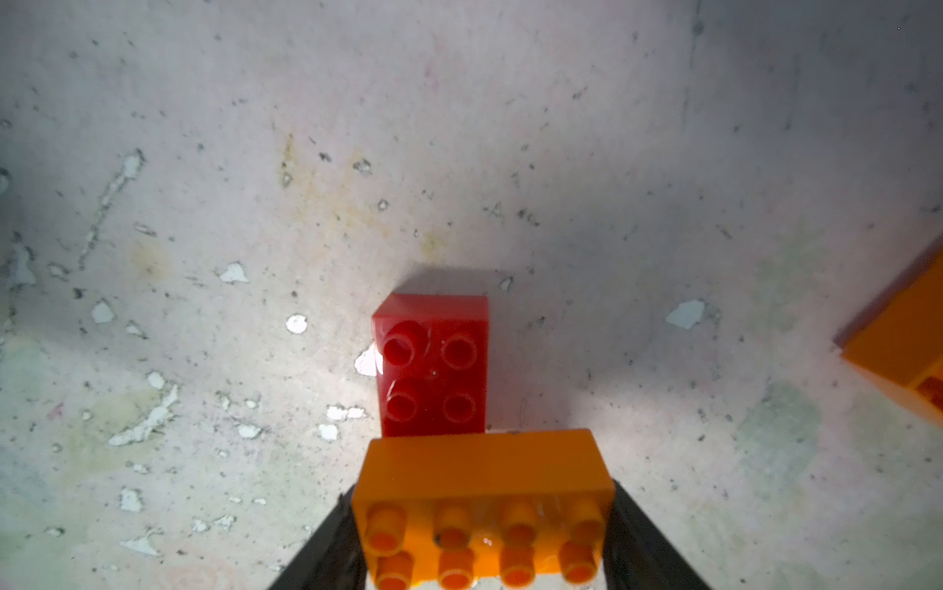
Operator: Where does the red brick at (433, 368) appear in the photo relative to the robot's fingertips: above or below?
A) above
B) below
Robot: A) above
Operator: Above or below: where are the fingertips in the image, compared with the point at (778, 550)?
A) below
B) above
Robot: B) above
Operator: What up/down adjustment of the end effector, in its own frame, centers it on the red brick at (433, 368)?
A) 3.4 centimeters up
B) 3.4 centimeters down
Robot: A) 3.4 centimeters up
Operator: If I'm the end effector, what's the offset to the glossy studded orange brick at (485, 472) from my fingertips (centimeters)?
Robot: 0.2 centimeters right, then 1.6 centimeters up, then 0.6 centimeters back.
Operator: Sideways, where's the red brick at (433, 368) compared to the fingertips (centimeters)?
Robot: 1.2 centimeters left.
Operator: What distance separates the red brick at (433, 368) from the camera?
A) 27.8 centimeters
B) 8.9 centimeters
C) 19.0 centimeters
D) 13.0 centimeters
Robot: B) 8.9 centimeters
